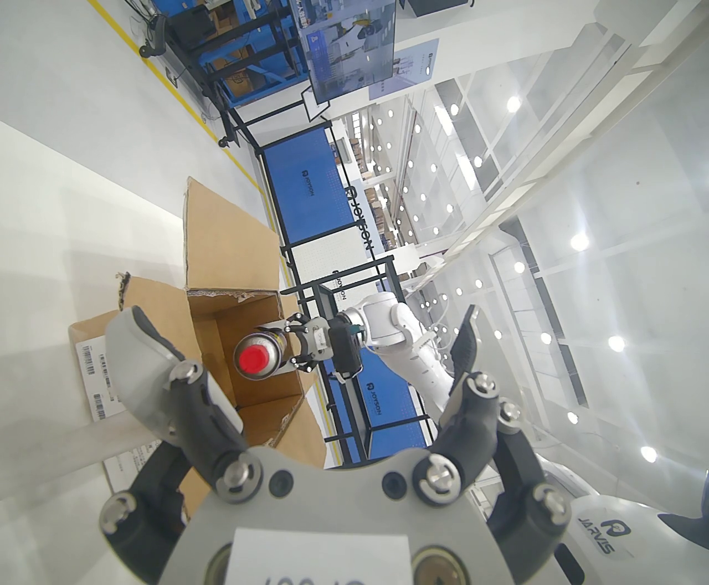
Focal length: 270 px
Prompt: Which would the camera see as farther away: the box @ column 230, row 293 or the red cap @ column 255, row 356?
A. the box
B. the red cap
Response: A

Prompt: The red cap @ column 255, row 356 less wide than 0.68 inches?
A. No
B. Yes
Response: A

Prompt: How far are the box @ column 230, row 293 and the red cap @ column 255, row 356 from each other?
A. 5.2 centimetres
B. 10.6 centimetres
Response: B

